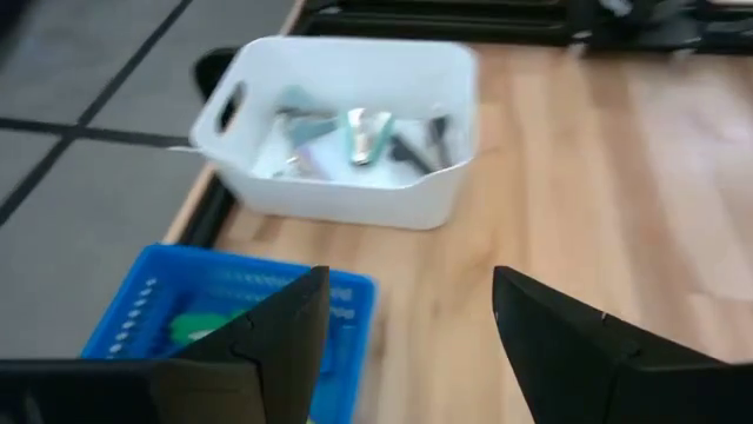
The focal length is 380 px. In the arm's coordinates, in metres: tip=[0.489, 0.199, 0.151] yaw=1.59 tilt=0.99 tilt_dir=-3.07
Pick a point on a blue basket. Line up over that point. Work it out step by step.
Blue basket: at (184, 280)
Going straight down, the gripper lands at: (417, 399)
Error right in the picture ≈ -0.154 m
Error up in the picture ≈ 0.068 m
Picture right, in the arm's axes = (cos(yaw), sin(yaw)) = (cos(1.59), sin(1.59)) = (-0.019, 1.000)
Picture up, in the arm's axes = (-sin(yaw), cos(yaw)) = (-1.000, -0.019)
Move = error right × picture right + error up × picture up = -0.154 × (-0.019, 1.000) + 0.068 × (-1.000, -0.019) = (-0.065, -0.155) m
New position = tip + move = (0.489, 0.199) + (-0.065, -0.155) = (0.424, 0.044) m
Length of the move = √((-0.065)² + (-0.155)²) = 0.168 m
Lined up already (within 0.02 m)? 0.168 ≥ 0.02, so no
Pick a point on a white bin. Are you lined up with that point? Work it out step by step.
White bin: at (398, 77)
Going straight down, the gripper lands at: (417, 399)
Error right in the picture ≈ -0.002 m
Error up in the picture ≈ 0.247 m
Picture right, in the arm's axes = (cos(yaw), sin(yaw)) = (cos(1.59), sin(1.59)) = (-0.019, 1.000)
Picture up, in the arm's axes = (-sin(yaw), cos(yaw)) = (-1.000, -0.019)
Move = error right × picture right + error up × picture up = -0.002 × (-0.019, 1.000) + 0.247 × (-1.000, -0.019) = (-0.247, -0.007) m
New position = tip + move = (0.489, 0.199) + (-0.247, -0.007) = (0.242, 0.192) m
Length of the move = √((-0.247)² + (-0.007)²) = 0.247 m
Lined up (within 0.02 m)? 0.247 ≥ 0.02, so no
